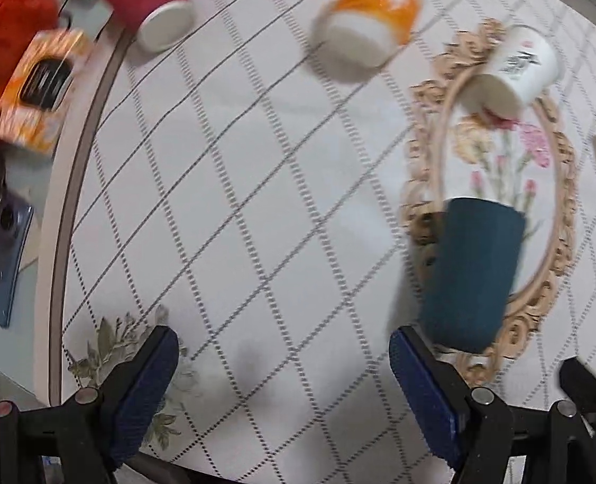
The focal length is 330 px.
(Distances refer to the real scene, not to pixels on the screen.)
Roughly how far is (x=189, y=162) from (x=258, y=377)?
188mm

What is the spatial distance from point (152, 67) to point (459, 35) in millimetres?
317

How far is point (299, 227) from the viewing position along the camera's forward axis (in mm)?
253

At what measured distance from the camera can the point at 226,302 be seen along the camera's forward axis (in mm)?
251

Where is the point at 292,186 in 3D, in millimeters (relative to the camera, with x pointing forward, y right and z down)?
(255, -4, -43)

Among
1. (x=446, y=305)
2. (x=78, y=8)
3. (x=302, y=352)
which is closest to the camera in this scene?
(x=446, y=305)

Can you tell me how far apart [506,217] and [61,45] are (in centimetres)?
41.8

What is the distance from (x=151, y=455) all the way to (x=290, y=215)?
10.49 inches

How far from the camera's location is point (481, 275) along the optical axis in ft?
0.627

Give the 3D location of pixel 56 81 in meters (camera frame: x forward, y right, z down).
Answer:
(0.221, -0.232, -0.157)

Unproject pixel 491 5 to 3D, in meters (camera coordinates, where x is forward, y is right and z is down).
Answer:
(0.261, 0.238, -0.282)

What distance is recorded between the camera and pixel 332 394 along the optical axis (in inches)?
9.66

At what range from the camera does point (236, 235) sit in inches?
9.99

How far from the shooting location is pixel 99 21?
27.1 cm

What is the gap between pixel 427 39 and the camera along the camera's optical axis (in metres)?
0.260

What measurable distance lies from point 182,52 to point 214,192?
0.152 meters

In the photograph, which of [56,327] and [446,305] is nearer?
[446,305]

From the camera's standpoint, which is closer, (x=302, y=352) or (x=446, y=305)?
(x=446, y=305)

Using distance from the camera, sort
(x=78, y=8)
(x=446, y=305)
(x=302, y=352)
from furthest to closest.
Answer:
(x=78, y=8), (x=302, y=352), (x=446, y=305)

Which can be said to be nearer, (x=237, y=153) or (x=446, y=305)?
(x=446, y=305)

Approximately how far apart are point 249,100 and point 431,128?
0.525ft

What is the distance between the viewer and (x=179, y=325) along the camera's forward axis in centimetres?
25.1

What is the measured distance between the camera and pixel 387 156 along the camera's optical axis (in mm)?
255
